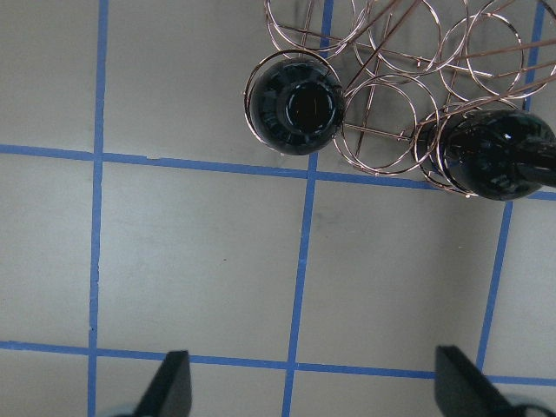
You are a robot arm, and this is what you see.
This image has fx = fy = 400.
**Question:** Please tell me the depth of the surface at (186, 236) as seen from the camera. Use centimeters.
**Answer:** I'd estimate 46.9 cm.

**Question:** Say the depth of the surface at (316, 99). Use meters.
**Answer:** 0.199 m from the camera.

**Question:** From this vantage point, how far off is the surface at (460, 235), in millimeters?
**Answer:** Roughly 476 mm.

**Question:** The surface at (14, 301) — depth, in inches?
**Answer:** It's about 18.8 in away.

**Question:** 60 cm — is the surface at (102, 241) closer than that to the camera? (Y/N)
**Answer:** Y

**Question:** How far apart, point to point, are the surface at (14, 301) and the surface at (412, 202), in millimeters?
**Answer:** 486 mm

